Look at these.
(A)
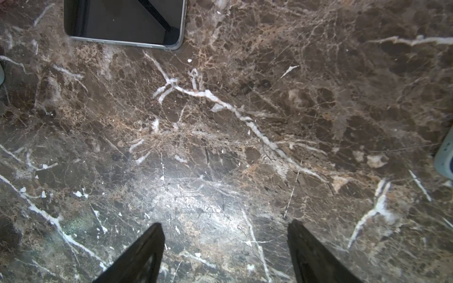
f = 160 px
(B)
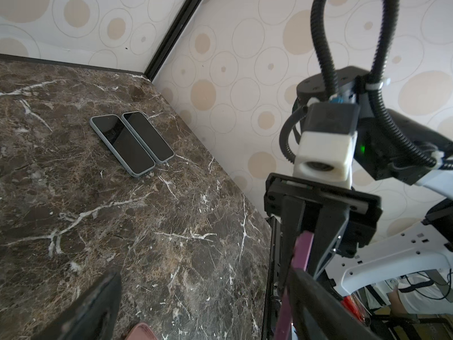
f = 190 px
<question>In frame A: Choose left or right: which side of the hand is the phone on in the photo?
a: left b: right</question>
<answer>a</answer>
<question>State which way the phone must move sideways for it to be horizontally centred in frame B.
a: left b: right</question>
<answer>b</answer>
